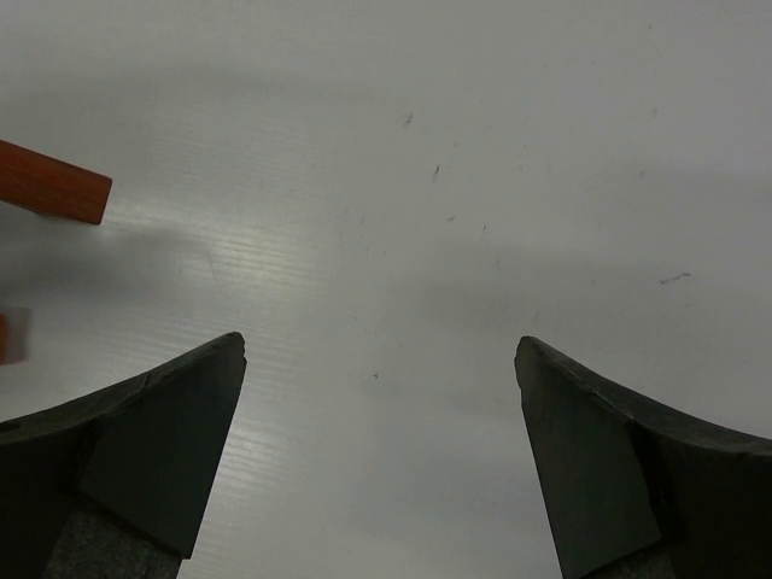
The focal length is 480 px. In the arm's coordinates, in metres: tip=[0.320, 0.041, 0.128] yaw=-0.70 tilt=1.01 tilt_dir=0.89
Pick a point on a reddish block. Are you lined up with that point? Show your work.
Reddish block: pixel (48, 181)
Going straight down, the gripper lands at: (393, 347)
Gap right in the image ≈ -0.190 m
Gap up in the image ≈ 0.090 m
Image right, in the arm's axes = (cos(yaw), sin(yaw)) = (cos(-0.70), sin(-0.70)) = (0.765, -0.644)
Image up, in the arm's axes = (-sin(yaw), cos(yaw)) = (0.644, 0.765)
Move = gap right * image right + gap up * image up = -0.190 * (0.765, -0.644) + 0.090 * (0.644, 0.765) = (-0.087, 0.191) m
Target = tip + move = (0.320, 0.041) + (-0.087, 0.191) = (0.233, 0.232) m
Distance to move = sqrt((-0.087)^2 + 0.191^2) = 0.210 m
Lined up (within 0.02 m)? 0.210 >= 0.02, so no
